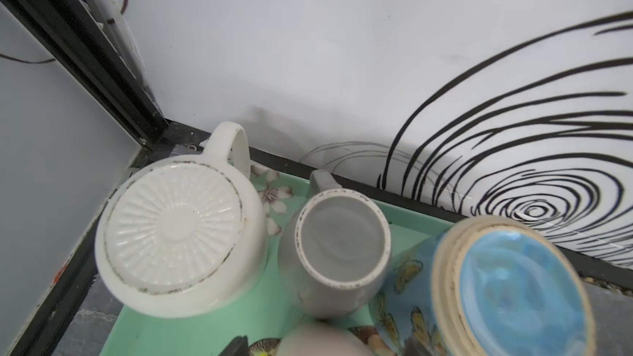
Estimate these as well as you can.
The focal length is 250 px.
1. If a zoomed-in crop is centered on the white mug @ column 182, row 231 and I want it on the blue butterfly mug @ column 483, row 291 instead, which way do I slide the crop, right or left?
right
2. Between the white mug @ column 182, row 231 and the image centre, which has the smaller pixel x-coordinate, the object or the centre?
the object
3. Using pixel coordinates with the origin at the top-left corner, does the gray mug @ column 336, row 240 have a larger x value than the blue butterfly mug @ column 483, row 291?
no
